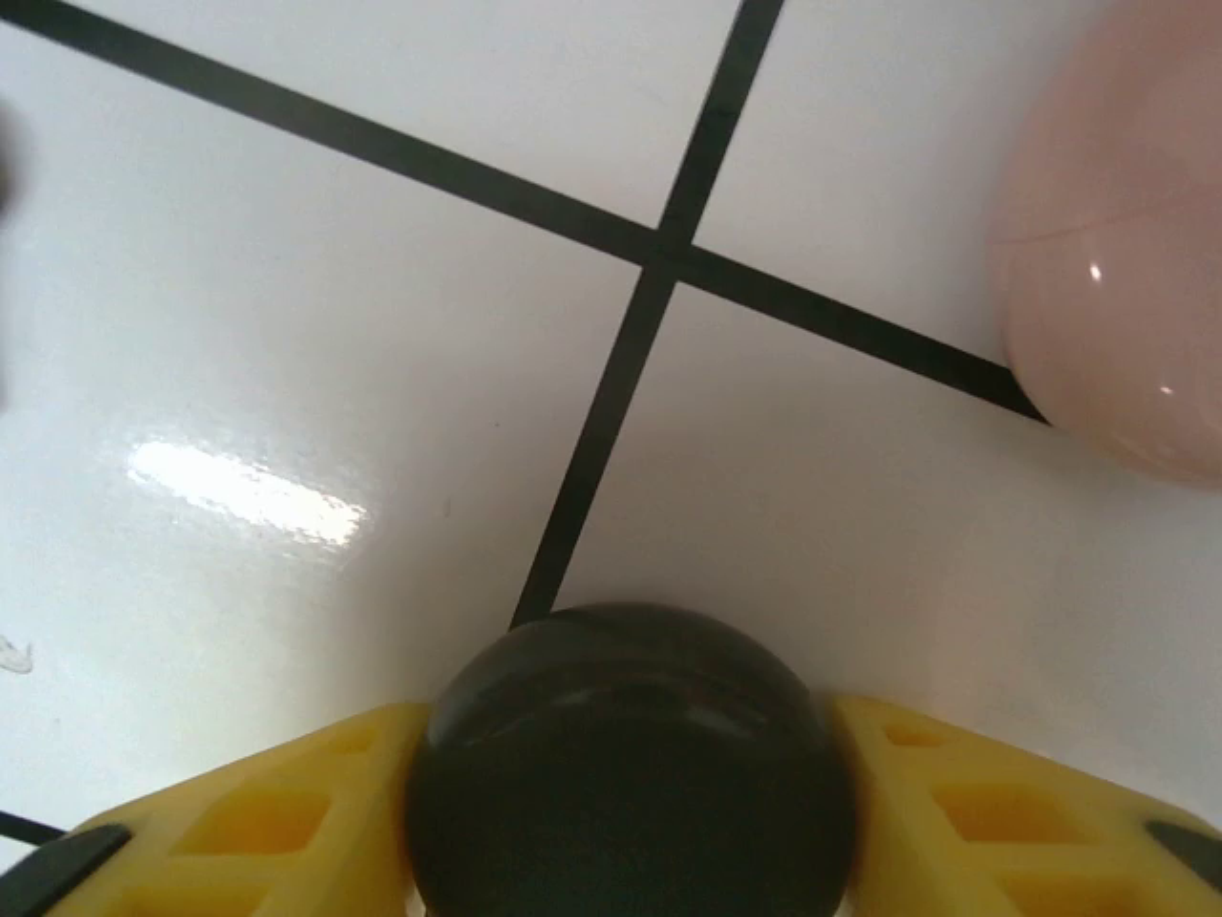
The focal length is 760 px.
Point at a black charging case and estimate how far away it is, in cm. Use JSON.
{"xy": [631, 755], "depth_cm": 7.5}
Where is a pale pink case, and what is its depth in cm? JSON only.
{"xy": [1127, 251], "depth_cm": 6.5}
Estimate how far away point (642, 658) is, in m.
0.078
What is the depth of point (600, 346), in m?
0.082
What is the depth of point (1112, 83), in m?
0.066
